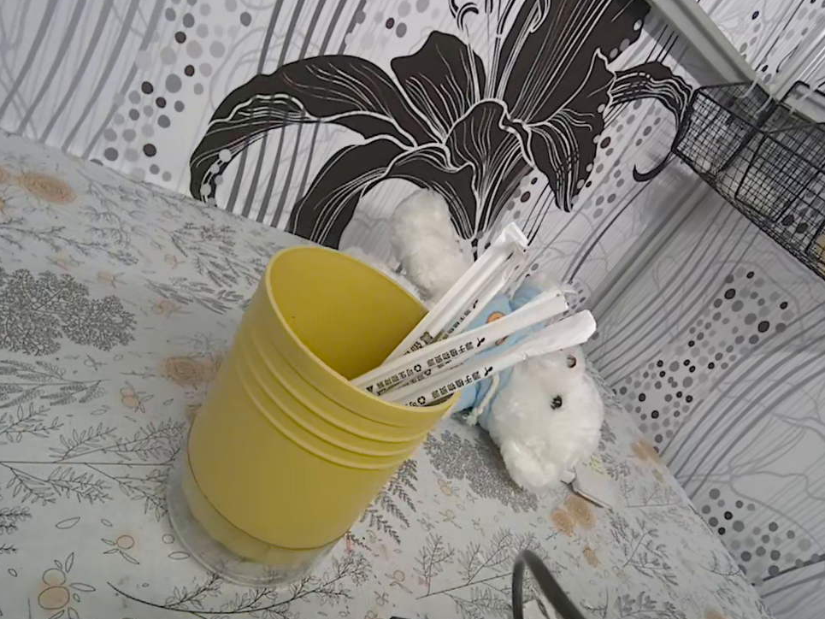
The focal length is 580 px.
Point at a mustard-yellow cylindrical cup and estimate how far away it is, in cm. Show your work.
Pixel: (300, 445)
Edge pixels: (217, 379), (395, 469)
Size in pixels = √((395 - 217)² + (469 - 379)²) = 199 px
Real size ≈ 9.7 cm
Distance from the camera = focal length × real size / size in pixels = 580 × 9.7 / 199 = 28.3 cm
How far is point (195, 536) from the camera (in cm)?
31.3
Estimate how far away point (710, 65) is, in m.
0.775
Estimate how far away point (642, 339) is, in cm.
93.9
